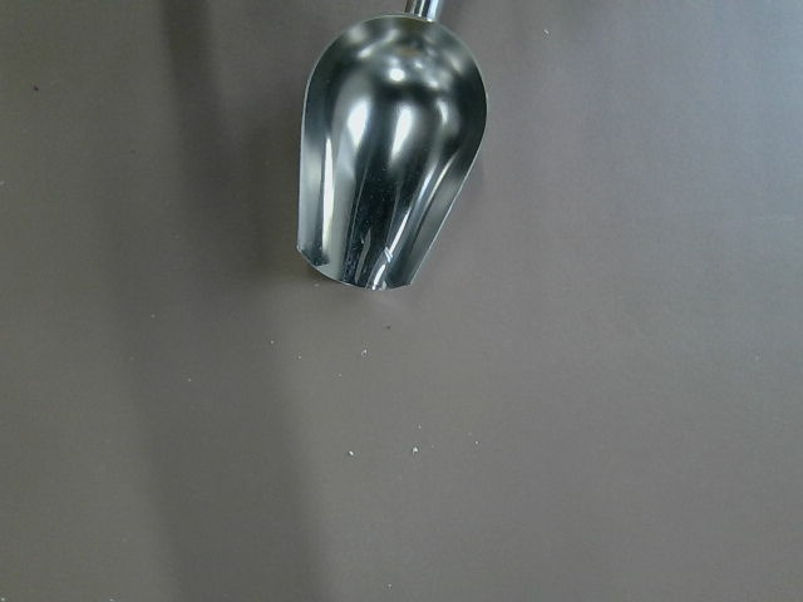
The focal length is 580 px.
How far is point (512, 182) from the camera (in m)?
0.347
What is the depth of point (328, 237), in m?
0.327
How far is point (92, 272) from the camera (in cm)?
34.1
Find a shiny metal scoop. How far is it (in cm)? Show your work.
Location: (394, 107)
Endpoints: (303, 133), (476, 152)
Size in pixels = √((476 − 303)² + (152 − 133)²) = 174 px
Real size ≈ 9.4 cm
Depth = focal length × real size ÷ size in pixels = 580 × 9.4 ÷ 174 = 31.3 cm
